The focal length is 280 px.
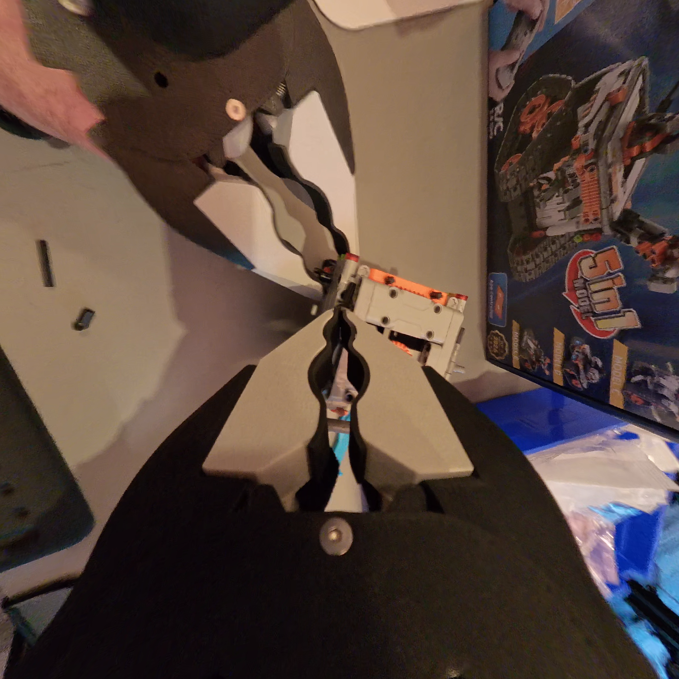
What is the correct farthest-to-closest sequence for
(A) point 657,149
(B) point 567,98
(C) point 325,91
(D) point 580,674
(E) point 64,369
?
1. (E) point 64,369
2. (B) point 567,98
3. (A) point 657,149
4. (C) point 325,91
5. (D) point 580,674

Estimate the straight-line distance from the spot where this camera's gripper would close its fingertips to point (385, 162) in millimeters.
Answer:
173

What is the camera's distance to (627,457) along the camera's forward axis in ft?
0.73

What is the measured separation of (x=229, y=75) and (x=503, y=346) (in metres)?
0.30

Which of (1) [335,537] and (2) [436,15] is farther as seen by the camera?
(2) [436,15]

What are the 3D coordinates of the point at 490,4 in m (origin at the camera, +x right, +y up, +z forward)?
(0.128, 0.284, 0.242)

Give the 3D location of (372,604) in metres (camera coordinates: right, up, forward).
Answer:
(0.005, -0.039, 0.042)

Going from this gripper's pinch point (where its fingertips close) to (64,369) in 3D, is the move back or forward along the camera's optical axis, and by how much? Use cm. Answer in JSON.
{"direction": "forward", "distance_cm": 6.4}

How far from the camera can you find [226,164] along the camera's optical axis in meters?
0.13

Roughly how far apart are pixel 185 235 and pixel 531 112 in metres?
0.27

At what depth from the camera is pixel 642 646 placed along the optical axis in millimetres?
2235

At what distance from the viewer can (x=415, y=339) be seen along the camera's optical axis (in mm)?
183

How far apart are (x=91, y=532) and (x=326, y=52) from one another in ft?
1.23

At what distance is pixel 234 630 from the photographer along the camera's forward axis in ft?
0.13

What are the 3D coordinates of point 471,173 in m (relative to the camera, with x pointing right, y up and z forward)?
(0.126, 0.158, 0.271)

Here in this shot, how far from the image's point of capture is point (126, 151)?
0.315 feet

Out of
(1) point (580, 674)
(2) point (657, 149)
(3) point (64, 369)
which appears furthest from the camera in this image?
(3) point (64, 369)

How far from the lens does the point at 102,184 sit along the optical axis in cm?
19.9

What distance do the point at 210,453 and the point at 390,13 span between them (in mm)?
327

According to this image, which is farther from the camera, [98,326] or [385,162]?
[385,162]

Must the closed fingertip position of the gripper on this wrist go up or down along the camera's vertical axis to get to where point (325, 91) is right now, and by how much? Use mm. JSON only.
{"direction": "up", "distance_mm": 88}

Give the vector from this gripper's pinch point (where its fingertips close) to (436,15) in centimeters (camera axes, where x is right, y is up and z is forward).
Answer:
(7.8, 25.0, 8.0)

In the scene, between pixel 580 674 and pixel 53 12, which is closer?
pixel 580 674

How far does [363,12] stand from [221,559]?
0.33 metres

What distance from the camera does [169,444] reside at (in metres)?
0.07

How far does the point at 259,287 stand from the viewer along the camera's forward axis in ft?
0.80

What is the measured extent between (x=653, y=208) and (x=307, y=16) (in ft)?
0.66
